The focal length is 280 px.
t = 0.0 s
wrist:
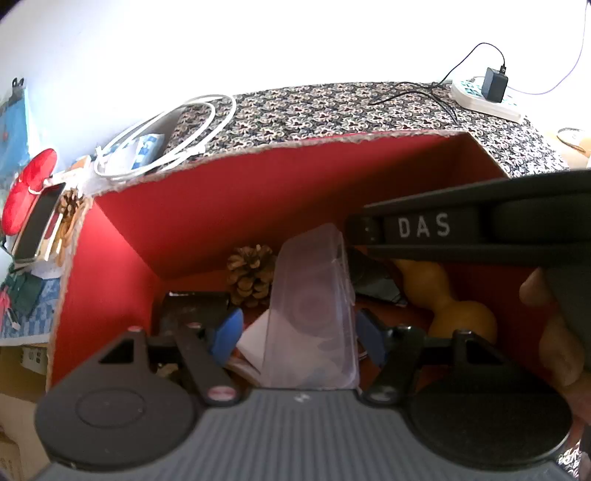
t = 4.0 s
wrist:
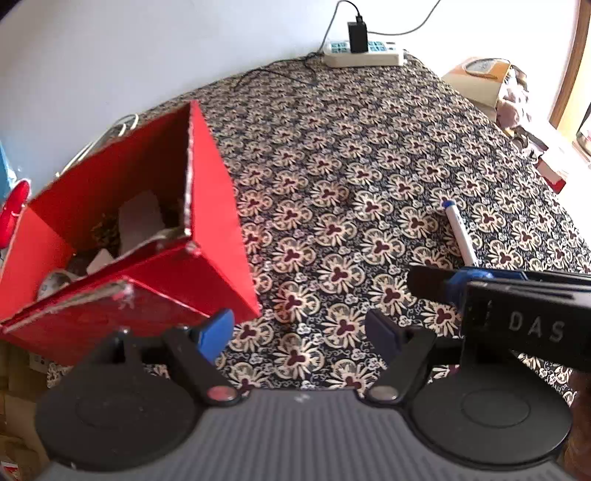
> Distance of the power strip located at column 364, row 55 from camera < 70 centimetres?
Yes
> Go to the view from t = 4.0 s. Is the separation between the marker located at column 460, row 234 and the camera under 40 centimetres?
Yes
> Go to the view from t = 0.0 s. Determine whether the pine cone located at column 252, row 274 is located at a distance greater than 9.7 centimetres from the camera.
Yes
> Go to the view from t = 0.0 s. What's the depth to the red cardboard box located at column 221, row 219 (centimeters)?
20.1 centimetres
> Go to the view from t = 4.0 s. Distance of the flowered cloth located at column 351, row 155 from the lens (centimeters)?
33.4 centimetres
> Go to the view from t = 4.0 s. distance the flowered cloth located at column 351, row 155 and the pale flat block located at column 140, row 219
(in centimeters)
26.7 centimetres
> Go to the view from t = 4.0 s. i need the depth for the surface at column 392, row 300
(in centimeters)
23.2 centimetres
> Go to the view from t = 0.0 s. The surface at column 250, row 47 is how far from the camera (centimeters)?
41.4 centimetres
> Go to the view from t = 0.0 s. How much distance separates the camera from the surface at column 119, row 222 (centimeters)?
17.5 centimetres
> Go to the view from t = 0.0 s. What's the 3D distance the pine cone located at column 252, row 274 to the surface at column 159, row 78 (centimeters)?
48.4 centimetres
